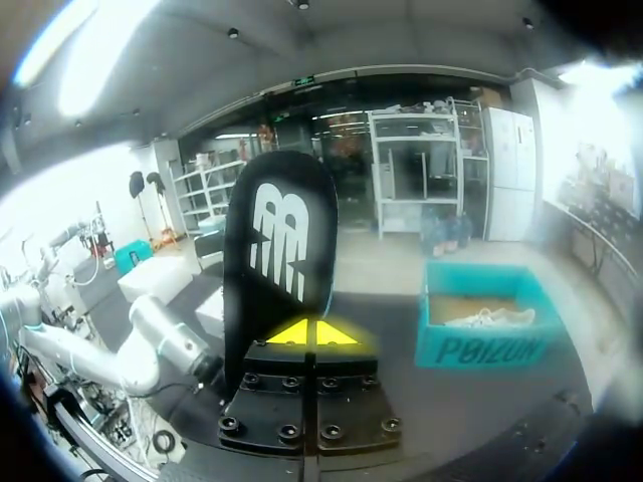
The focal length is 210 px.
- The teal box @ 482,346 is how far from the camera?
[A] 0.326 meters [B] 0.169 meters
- A
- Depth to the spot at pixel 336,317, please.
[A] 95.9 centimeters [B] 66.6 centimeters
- B
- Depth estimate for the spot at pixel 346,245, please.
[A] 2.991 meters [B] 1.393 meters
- A
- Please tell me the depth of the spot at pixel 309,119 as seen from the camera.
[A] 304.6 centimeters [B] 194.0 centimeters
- A
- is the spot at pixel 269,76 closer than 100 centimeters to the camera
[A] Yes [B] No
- B
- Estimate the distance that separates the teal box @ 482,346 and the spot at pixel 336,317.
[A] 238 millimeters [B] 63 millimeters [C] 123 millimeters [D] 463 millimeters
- D
